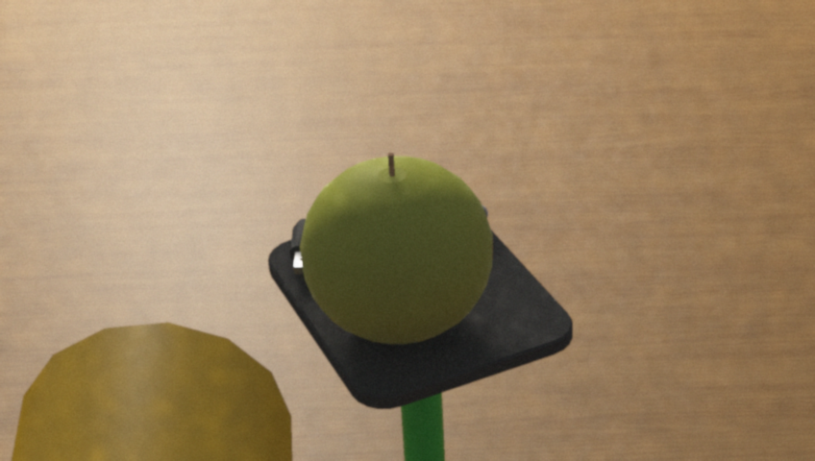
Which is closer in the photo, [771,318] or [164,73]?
[771,318]

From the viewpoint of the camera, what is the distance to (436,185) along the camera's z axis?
2.174 ft

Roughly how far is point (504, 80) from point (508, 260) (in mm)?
562

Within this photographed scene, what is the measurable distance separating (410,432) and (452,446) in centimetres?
17.3

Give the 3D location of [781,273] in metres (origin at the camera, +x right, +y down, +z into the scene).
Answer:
(0.245, 0.028, 1.056)

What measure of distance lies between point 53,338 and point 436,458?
0.358 metres

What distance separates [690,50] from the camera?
1311 mm

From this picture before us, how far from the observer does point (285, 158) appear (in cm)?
120.3

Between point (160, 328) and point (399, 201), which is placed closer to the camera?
point (160, 328)

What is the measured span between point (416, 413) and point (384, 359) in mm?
79

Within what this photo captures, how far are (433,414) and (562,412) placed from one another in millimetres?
211

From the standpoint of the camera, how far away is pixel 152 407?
1.248ft

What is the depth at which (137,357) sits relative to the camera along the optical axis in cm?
39.6

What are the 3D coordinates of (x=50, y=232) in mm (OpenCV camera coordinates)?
(-252, 2, 1136)

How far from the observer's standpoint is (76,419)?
382 millimetres

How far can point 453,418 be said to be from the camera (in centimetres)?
95.4

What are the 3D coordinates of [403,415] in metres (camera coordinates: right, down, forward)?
(-0.002, 0.088, 0.764)

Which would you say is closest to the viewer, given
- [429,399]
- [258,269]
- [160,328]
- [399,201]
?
[160,328]

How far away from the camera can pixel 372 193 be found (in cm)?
65.7

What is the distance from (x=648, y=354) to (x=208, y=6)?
60.2cm

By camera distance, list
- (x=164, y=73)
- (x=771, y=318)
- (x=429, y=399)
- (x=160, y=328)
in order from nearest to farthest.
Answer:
(x=160, y=328) < (x=429, y=399) < (x=771, y=318) < (x=164, y=73)

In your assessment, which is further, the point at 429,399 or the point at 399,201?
the point at 429,399

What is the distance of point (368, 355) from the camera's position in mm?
688
